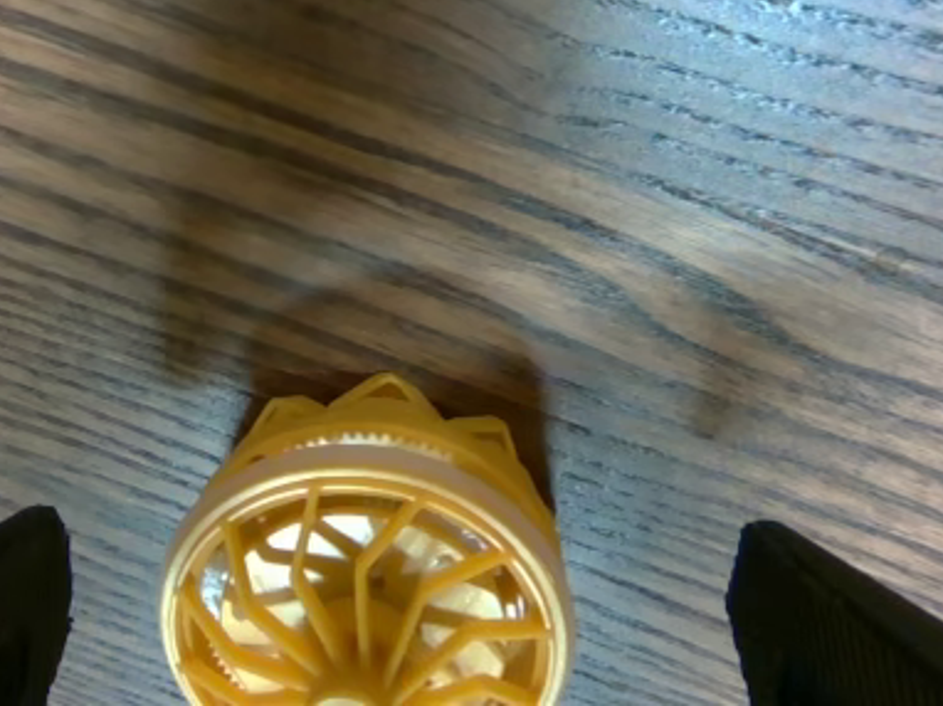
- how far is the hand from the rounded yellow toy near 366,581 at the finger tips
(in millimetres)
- 6 millimetres.
